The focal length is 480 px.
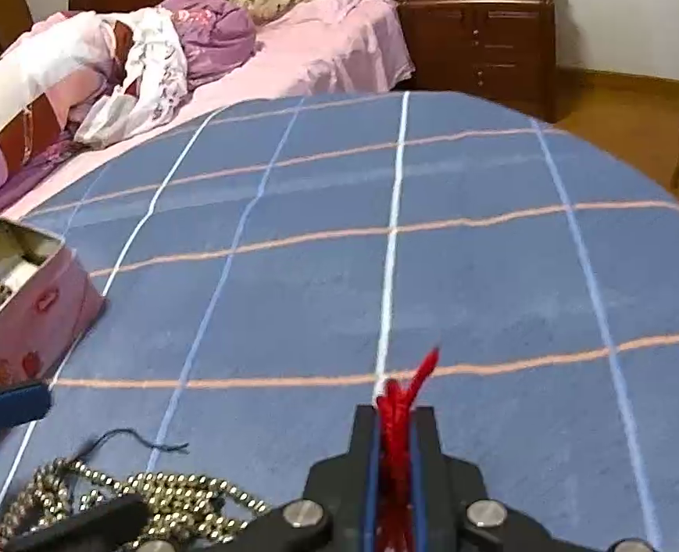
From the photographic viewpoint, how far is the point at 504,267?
0.207 meters

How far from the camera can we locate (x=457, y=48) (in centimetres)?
146.6

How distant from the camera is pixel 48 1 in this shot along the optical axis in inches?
90.43

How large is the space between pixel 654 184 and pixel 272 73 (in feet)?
3.336

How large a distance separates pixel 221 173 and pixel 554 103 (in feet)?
4.820

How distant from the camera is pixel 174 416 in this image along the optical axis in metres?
0.195

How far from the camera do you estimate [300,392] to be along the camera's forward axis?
0.189 meters

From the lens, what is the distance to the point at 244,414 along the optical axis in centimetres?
18.8

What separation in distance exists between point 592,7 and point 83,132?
5.893 feet

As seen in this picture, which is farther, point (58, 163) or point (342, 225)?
point (58, 163)

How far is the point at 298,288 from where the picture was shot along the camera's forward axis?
0.771ft

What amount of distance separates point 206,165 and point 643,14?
1890 millimetres

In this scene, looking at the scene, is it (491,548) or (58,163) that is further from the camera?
(58,163)

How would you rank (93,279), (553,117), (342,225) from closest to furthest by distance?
(342,225) → (93,279) → (553,117)

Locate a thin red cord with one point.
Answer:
(396, 501)

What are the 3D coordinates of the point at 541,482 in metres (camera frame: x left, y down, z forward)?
(-0.063, 0.065, 0.132)

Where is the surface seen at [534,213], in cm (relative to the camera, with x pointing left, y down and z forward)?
(-9.8, -3.3, 22.8)

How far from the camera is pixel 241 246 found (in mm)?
272
